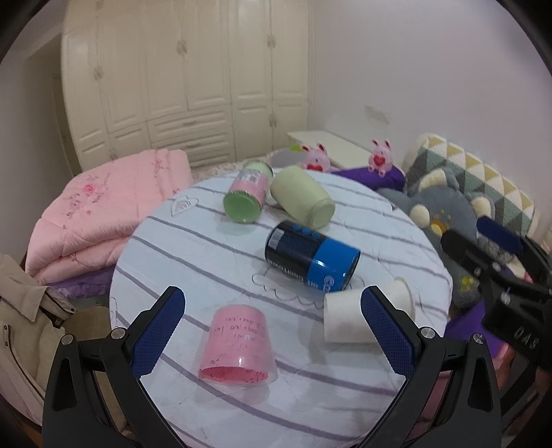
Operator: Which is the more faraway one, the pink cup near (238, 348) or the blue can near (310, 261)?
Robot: The blue can sits farther back.
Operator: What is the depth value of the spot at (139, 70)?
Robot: Maybe 115.0 cm.
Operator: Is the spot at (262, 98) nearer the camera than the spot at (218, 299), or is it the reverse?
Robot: Looks like the spot at (218, 299).
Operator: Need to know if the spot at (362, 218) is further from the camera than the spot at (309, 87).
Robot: No.
